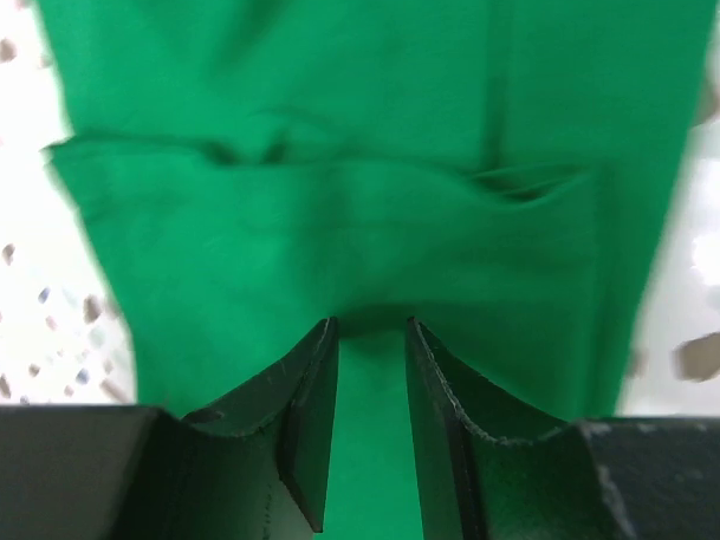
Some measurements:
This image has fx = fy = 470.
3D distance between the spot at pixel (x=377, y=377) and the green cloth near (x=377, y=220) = 5.8 centimeters
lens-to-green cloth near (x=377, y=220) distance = 14.2 centimeters
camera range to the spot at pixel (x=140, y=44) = 16.4 centimeters
